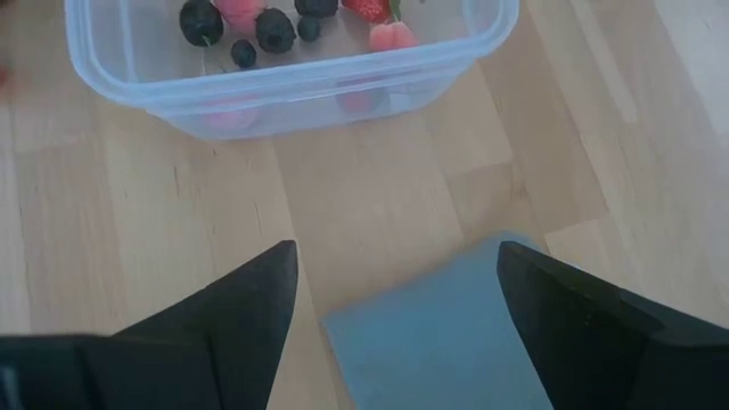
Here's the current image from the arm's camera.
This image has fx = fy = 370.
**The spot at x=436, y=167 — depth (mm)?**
219mm

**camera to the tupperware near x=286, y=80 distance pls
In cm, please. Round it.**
14cm

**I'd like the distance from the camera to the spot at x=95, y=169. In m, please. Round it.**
0.20m

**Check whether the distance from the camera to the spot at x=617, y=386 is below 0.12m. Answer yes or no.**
Yes

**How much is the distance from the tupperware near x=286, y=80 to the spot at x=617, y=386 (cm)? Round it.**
13cm

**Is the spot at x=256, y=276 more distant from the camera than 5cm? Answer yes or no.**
Yes

